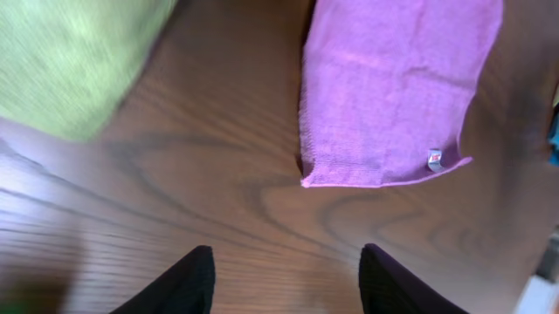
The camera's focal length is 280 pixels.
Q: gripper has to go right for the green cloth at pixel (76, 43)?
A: nope
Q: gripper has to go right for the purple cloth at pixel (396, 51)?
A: yep
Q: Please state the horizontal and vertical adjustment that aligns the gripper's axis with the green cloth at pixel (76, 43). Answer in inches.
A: The sideways and vertical offset from the gripper's axis to the green cloth at pixel (76, 43) is 4.0 in to the left and 2.4 in up.
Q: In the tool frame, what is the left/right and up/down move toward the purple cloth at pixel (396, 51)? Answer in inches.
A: The in-plane displacement from the gripper axis to the purple cloth at pixel (396, 51) amounts to 4.9 in to the right and 1.6 in up.
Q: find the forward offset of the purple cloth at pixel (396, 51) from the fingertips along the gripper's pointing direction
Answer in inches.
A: Estimated 9.9 in.
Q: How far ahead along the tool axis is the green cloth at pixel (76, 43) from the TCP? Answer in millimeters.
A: The green cloth at pixel (76, 43) is 80 mm ahead.
